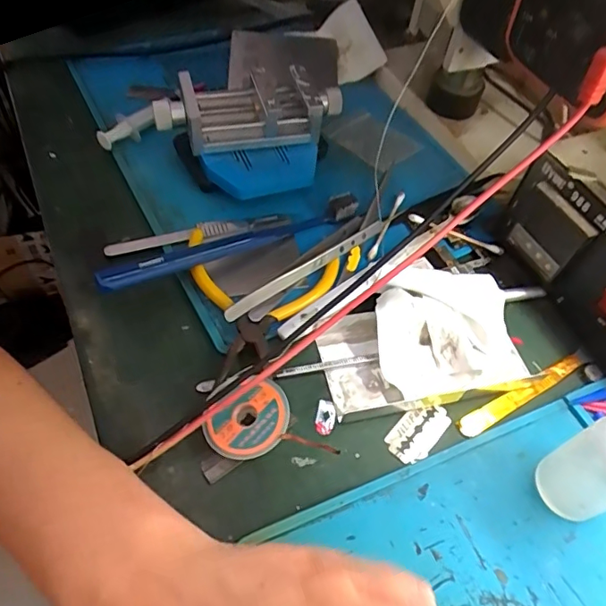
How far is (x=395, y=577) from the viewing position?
193 millimetres

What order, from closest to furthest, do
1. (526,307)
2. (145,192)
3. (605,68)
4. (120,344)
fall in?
1. (605,68)
2. (120,344)
3. (526,307)
4. (145,192)

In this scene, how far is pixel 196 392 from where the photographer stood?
29.4 centimetres

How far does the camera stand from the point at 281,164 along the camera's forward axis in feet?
1.254

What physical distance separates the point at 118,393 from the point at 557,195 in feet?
0.931

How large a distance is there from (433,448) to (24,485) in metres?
0.204

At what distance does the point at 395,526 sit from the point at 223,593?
100 mm

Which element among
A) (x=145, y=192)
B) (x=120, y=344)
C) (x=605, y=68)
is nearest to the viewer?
(x=605, y=68)

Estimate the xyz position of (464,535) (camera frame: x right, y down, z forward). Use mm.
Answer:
(82, 118, 259)

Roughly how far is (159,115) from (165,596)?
0.341 m

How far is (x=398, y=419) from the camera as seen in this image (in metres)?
0.295

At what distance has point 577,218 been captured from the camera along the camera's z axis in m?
0.296

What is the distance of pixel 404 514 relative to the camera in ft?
0.857

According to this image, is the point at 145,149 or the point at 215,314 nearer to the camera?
the point at 215,314

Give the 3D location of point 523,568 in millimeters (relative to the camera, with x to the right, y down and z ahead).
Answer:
(108, 130, 251)

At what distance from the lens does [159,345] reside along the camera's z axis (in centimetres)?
30.9

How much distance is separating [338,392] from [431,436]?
58 mm

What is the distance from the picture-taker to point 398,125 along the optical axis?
451 millimetres

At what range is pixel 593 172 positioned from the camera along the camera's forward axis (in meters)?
0.293

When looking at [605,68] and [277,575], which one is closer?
[277,575]

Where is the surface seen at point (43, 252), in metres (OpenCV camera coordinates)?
(-0.570, -0.111, 1.122)

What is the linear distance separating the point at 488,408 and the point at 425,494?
6.9 centimetres

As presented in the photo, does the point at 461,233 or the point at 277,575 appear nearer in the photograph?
the point at 277,575
